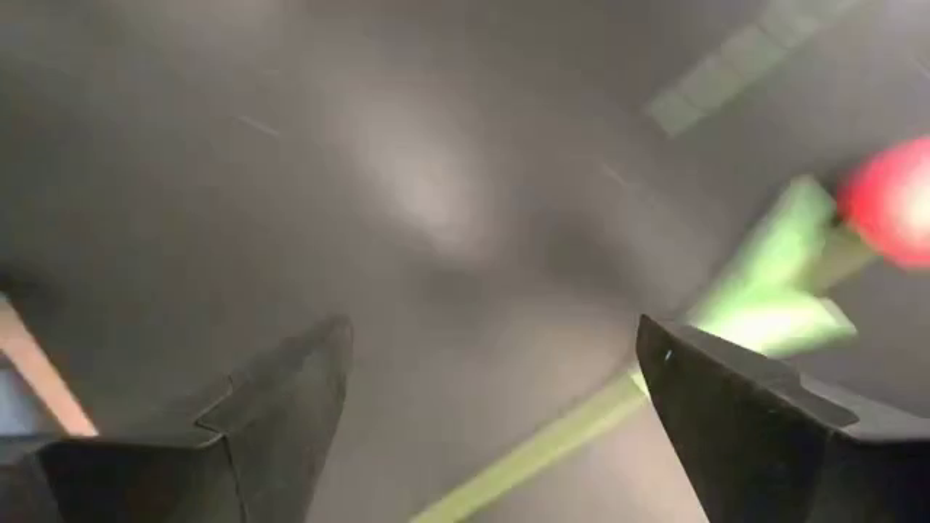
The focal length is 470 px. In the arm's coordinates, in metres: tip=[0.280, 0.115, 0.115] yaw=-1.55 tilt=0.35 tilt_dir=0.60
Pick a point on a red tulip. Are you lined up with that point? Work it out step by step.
Red tulip: at (882, 202)
Where the gripper would land: (534, 278)
Error right in the image ≈ 0.136 m
Error up in the image ≈ 0.034 m
Image right, in the arm's axes = (cos(yaw), sin(yaw)) = (cos(-1.55), sin(-1.55)) = (0.021, -1.000)
Image up, in the arm's axes = (-sin(yaw), cos(yaw)) = (1.000, 0.021)
Move = error right × image right + error up × image up = 0.136 × (0.021, -1.000) + 0.034 × (1.000, 0.021) = (0.037, -0.135) m
Goal = tip + move = (0.280, 0.115) + (0.037, -0.135) = (0.317, -0.020) m
Length of the move = √(0.037² + (-0.135)²) = 0.140 m
Lined up (within 0.02 m)? 0.140 ≥ 0.02, so no
